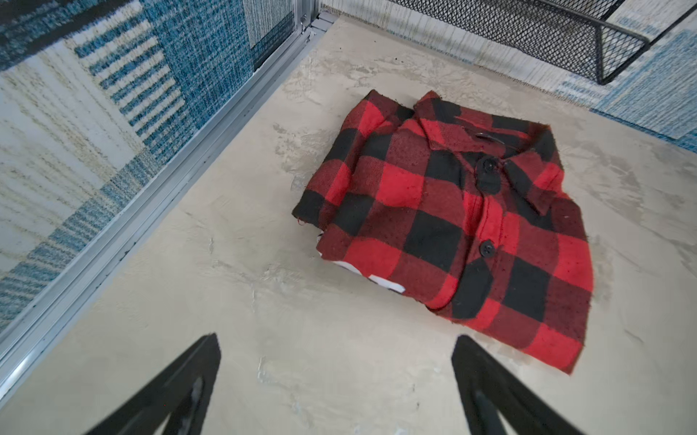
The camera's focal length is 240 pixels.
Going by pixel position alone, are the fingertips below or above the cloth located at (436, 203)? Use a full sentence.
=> In the camera image, the fingertips are below the cloth located at (436, 203).
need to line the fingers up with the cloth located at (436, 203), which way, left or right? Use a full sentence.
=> In the photo, the cloth located at (436, 203) is found to the right of the gripper.
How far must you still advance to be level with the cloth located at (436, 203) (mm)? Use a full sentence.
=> Only counting the approach direction, the cloth located at (436, 203) is forward of the fingertip plane by 126 mm.
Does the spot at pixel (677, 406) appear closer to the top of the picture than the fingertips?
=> No.
